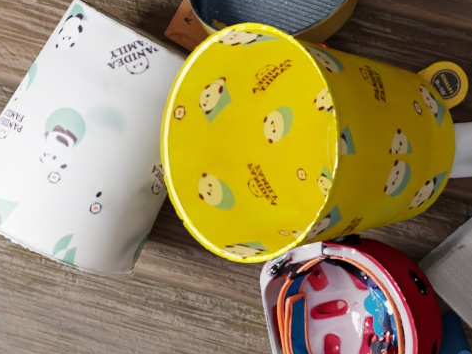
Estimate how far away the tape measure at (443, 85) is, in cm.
109.7
